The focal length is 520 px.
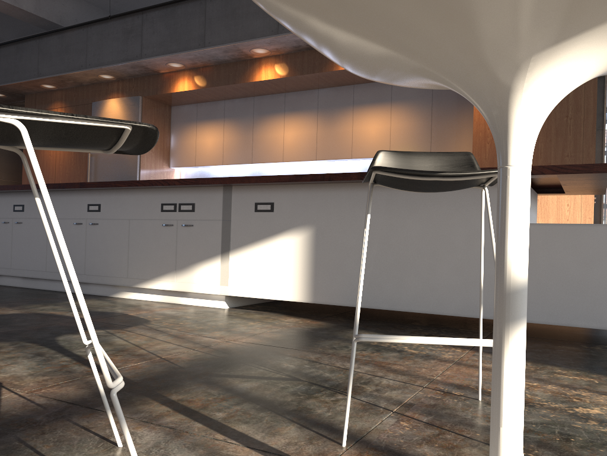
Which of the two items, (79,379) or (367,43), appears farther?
(79,379)

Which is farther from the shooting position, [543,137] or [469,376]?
[543,137]

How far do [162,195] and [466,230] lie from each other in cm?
240

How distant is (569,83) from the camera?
80cm

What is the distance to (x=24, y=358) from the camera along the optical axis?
2.17m

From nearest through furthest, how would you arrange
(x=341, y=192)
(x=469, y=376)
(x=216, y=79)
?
(x=469, y=376)
(x=341, y=192)
(x=216, y=79)

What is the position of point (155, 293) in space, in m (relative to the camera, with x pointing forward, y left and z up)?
(4.25, 1.38, -0.43)

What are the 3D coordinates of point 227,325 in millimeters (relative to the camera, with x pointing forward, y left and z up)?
(3158, 592, -518)

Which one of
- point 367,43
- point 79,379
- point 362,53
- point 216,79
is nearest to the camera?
point 367,43

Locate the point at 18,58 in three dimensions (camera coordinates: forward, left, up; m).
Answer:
(7.65, 4.49, 2.64)

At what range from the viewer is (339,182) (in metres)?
3.42

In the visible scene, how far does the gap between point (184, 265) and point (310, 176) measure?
51.8 inches

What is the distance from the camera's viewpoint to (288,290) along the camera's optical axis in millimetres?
3619

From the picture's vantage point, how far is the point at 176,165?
760 centimetres

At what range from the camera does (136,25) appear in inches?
259

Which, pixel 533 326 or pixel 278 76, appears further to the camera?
pixel 278 76

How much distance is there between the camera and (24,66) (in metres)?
7.59

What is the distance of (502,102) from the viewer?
815mm

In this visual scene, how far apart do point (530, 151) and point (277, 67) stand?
5.76m

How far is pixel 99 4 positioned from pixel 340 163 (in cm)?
454

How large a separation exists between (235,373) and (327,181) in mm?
1651

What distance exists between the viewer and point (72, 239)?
4.63m

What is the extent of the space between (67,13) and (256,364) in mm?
7351
